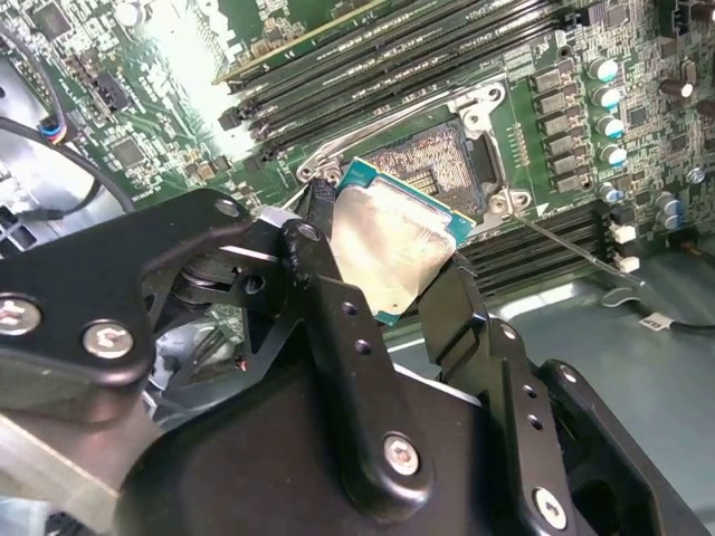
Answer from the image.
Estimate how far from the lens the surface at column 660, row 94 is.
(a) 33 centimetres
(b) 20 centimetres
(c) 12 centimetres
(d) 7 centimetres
b

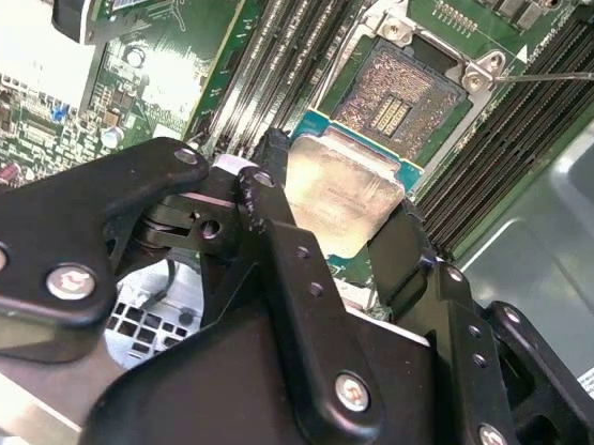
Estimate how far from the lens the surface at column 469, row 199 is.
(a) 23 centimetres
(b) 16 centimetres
a

